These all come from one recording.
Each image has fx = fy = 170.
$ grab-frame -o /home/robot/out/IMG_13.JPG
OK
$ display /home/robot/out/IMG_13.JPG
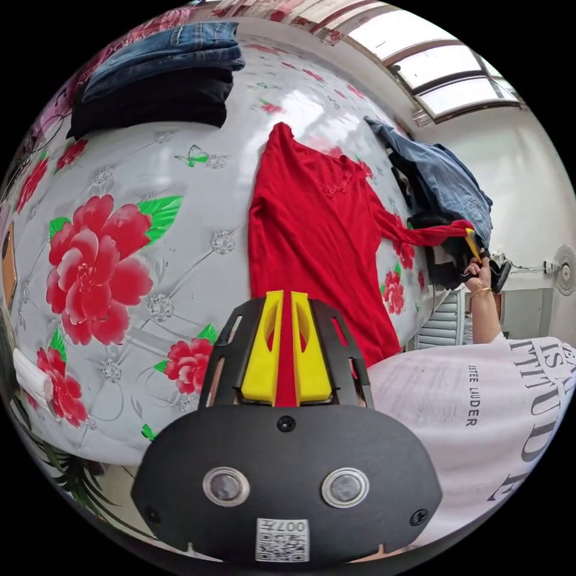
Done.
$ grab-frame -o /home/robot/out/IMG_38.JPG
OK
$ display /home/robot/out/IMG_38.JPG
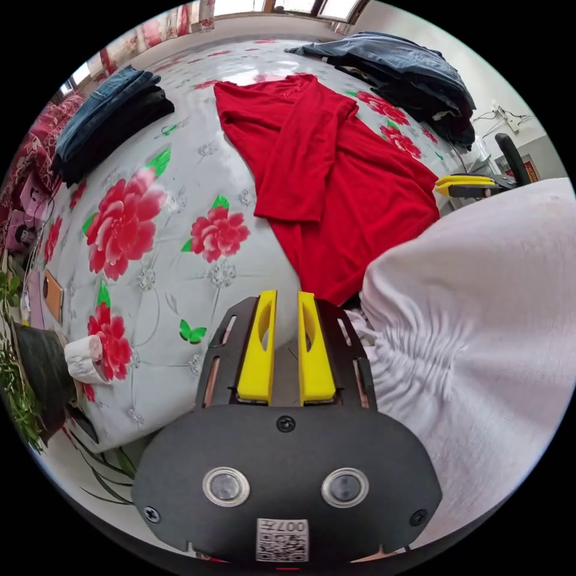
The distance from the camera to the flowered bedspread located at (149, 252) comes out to 188 millimetres.
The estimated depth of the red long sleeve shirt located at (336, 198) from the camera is 221 millimetres.
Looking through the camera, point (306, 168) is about 220 millimetres away.
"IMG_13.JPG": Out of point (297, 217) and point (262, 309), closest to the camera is point (262, 309).
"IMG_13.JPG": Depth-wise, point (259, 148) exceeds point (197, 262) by 51 millimetres.
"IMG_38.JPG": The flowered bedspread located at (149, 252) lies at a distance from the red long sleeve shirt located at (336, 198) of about 282 millimetres.
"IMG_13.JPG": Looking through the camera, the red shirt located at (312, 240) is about 280 millimetres away.
